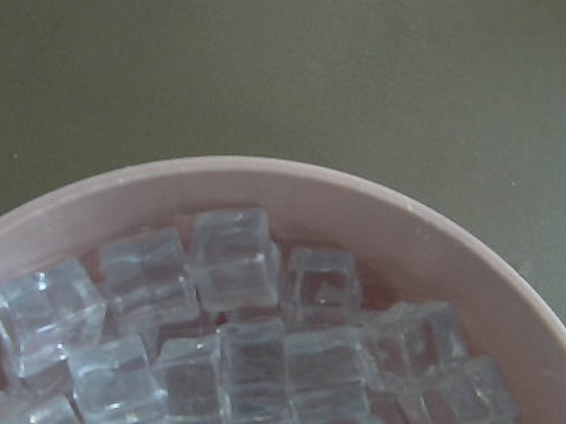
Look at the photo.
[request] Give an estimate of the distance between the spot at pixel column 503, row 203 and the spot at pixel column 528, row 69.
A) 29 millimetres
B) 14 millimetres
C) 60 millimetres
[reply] C)
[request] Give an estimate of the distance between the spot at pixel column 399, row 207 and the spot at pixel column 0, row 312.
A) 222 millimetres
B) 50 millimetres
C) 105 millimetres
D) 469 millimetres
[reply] C)
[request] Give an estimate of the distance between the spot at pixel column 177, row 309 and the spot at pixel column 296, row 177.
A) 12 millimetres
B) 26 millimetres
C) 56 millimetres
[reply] C)
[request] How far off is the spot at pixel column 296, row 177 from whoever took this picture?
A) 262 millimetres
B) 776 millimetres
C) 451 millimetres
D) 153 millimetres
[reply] D)
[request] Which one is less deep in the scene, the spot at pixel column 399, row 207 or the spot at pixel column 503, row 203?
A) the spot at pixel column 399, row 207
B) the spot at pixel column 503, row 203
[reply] A)
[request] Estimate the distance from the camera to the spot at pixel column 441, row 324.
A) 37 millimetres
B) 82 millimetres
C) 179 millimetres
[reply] C)
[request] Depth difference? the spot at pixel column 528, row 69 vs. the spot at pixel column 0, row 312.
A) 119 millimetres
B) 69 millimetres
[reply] A)
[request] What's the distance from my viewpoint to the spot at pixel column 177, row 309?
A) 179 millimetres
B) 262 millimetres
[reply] A)
